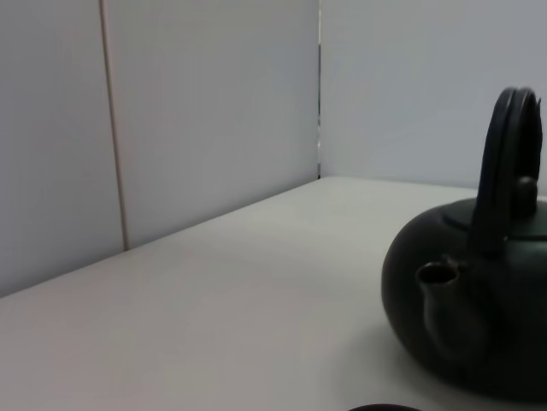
The depth of the spot at (391, 300) is 292 mm.
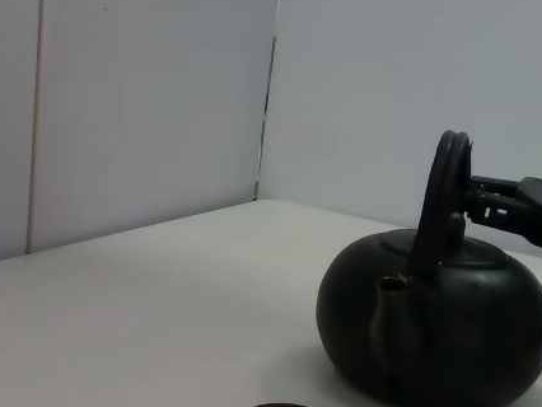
The depth of the spot at (242, 89) is 925 mm.
